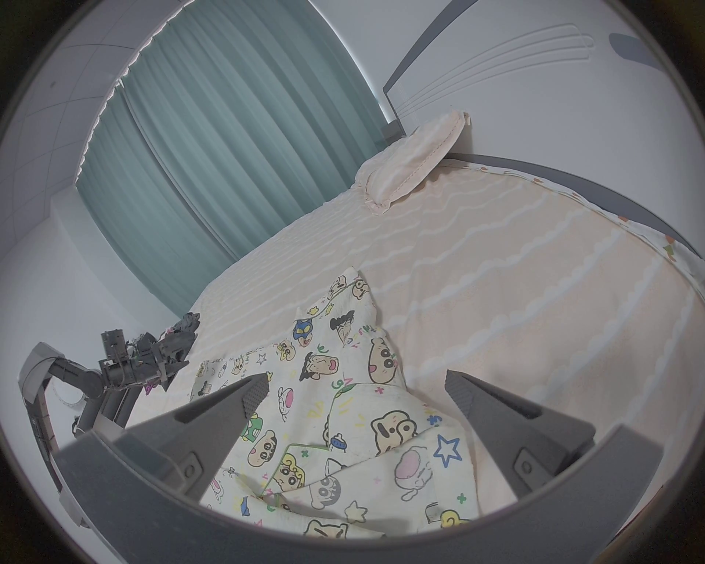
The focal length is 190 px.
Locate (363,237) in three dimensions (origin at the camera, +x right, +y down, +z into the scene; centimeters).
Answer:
(2.9, -11.4, 47.6)

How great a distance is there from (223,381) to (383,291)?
38.7cm

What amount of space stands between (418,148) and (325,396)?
26.16 inches

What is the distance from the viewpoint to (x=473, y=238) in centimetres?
27.1

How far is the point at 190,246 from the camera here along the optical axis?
4.964 feet

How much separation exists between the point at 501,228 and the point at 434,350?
0.758ft

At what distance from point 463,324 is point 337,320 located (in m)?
0.177

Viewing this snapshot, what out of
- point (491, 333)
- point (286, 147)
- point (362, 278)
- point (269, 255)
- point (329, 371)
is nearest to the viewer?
point (491, 333)

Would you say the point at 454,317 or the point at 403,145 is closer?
the point at 454,317

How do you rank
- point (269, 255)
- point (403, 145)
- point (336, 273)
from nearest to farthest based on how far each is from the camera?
point (336, 273), point (403, 145), point (269, 255)

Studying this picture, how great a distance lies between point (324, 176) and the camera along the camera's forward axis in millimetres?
1352

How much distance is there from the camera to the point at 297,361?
0.276 m

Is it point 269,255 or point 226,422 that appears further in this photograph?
point 269,255

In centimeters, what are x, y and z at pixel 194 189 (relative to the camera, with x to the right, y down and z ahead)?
(-136.0, -80.3, 124.6)

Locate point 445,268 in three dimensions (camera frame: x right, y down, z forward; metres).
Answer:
(0.137, -0.020, 0.260)

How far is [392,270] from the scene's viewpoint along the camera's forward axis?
12.82 inches

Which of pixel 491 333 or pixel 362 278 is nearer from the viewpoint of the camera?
pixel 491 333

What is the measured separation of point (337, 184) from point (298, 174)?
31.2 cm

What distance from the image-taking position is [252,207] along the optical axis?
141.4 centimetres

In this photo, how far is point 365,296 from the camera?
0.966 feet

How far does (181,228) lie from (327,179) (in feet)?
4.831

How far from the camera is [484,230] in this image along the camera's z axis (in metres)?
0.270

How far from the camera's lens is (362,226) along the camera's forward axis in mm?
532
